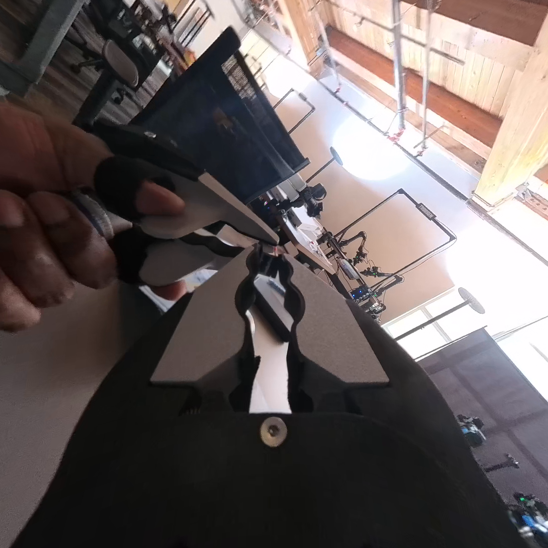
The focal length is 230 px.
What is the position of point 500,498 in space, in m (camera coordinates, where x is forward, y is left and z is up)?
(1.614, -1.592, -1.578)

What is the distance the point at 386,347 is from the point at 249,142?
807 mm

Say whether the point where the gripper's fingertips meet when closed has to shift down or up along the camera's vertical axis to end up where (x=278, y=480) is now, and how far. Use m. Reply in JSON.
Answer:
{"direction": "down", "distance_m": 0.054}

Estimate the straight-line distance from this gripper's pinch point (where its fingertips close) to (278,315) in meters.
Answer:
0.282

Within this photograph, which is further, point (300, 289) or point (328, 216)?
point (328, 216)

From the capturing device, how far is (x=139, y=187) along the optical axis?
118 millimetres

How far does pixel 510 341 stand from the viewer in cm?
289.5

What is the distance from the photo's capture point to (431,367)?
2.939m

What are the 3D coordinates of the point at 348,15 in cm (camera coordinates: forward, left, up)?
(409.0, -132.3, 459.3)

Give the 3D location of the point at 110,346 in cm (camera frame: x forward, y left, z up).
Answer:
(18.3, 13.0, -5.7)

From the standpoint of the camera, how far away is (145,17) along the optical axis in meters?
2.722

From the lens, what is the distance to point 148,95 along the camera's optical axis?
3.412 m

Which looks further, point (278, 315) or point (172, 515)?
point (278, 315)

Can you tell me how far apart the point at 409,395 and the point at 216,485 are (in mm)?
52

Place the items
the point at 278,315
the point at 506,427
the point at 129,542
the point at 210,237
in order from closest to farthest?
the point at 129,542
the point at 210,237
the point at 278,315
the point at 506,427

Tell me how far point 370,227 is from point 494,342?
7.342 ft

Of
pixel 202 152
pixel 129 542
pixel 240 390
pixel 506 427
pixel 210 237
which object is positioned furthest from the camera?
pixel 506 427

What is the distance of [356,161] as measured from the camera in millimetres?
4374

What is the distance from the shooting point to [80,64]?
84.87 inches

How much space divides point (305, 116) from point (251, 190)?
13.451 ft

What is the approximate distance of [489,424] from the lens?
2.609m

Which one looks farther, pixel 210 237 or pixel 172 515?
pixel 210 237

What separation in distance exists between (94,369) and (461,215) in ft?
14.549

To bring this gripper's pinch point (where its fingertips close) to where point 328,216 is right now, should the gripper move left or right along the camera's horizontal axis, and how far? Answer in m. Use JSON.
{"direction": "right", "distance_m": 1.048}

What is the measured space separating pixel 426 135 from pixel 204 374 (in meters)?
4.951

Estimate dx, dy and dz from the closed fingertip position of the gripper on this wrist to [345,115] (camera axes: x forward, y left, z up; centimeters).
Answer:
(451.1, -145.2, 320.7)

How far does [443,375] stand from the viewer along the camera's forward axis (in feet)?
9.436
